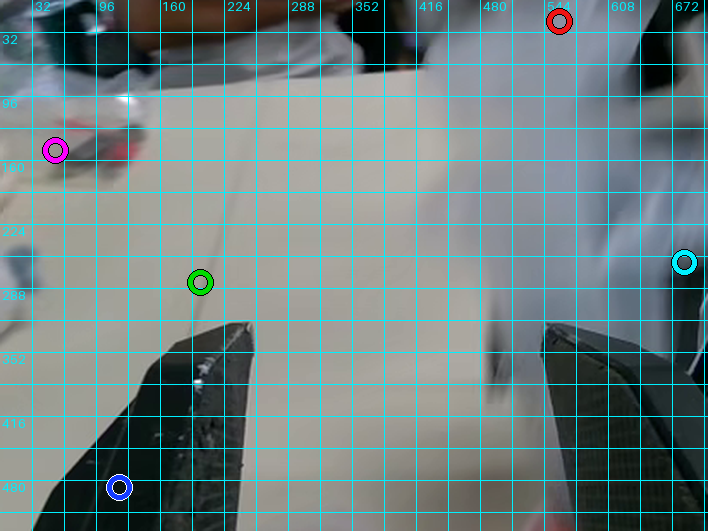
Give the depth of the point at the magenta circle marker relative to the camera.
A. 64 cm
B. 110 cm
A
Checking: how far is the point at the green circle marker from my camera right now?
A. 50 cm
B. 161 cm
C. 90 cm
A
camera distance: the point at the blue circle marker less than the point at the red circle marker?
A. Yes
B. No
A
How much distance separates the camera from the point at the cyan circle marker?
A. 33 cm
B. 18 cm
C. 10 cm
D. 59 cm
B
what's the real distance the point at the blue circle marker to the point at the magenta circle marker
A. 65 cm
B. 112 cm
A
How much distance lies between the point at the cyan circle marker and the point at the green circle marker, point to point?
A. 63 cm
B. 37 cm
B
